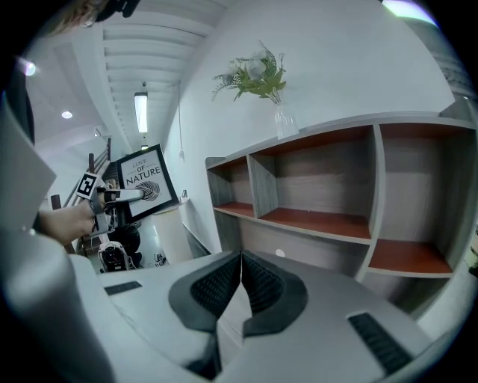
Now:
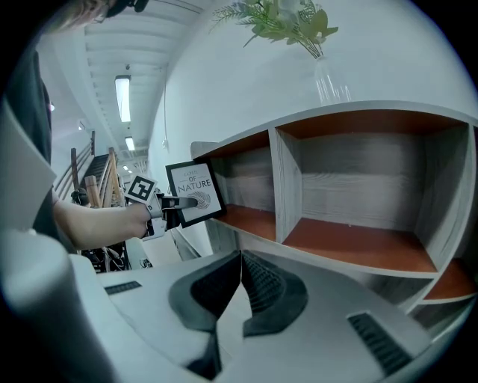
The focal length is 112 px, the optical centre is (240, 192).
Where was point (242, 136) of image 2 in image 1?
[235, 157]
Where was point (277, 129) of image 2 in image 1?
[251, 155]
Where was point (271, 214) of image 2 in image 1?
hidden
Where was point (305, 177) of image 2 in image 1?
[278, 180]
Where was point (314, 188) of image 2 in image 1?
[284, 187]
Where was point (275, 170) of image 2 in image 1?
[250, 176]
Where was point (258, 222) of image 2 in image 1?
[248, 211]
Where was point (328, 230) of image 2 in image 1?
[291, 213]
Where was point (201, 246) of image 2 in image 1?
[210, 242]
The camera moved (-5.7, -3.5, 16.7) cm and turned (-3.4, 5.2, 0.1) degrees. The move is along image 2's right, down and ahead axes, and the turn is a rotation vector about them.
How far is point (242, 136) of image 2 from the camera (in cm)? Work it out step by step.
Match in image 1: (235, 157)
Lens distortion: small
Corrected for the turn = (235, 157) rotated by (3.4, -5.2, -0.1) degrees = (224, 149)
Parallax in x = 224 − 242 = -18 px
Pixels from centre = 224 − 240 = -16 px
Depth = (focal length × move right − pixels from centre × move ahead) ÷ parallax = (112 × (-5.7) − (-16) × 16.7) ÷ (-18) = (-638.4 − (-267.2)) ÷ (-18) = -371.2 ÷ (-18) = 20.6 cm
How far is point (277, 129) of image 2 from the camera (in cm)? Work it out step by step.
Match in image 1: (251, 155)
Lens distortion: too large to triangulate
Depth ≈ 16.2 cm
